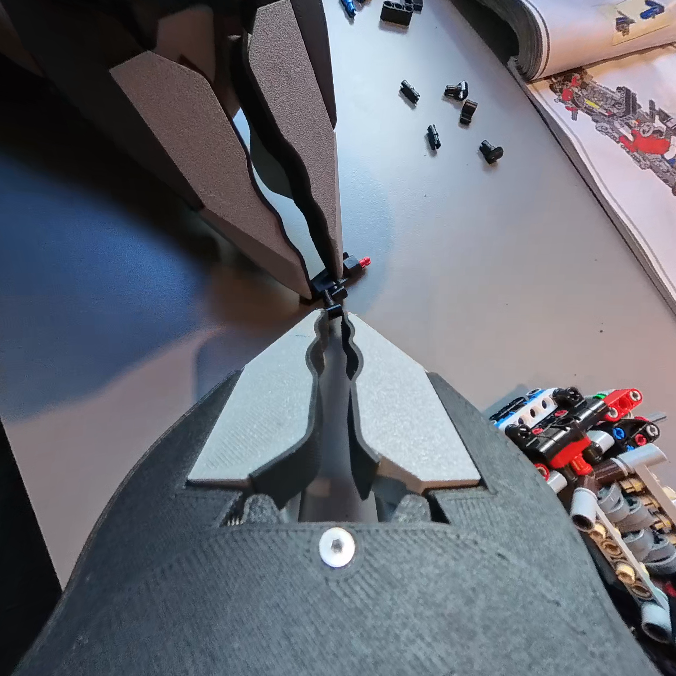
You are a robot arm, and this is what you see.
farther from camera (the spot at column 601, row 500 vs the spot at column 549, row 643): The spot at column 601, row 500.
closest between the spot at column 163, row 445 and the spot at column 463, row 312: The spot at column 163, row 445.
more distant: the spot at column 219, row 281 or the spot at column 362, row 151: The spot at column 362, row 151.
